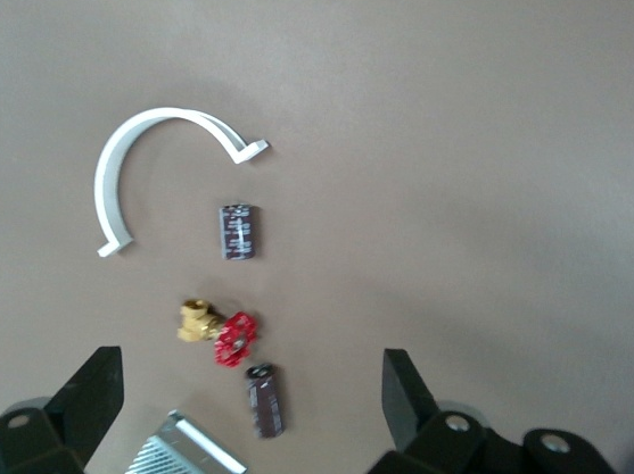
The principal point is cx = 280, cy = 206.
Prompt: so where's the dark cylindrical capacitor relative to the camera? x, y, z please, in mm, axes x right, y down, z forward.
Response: (-13, 181, 407)

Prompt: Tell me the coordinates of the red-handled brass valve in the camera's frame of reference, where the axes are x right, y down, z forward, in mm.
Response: (-51, 113, 387)

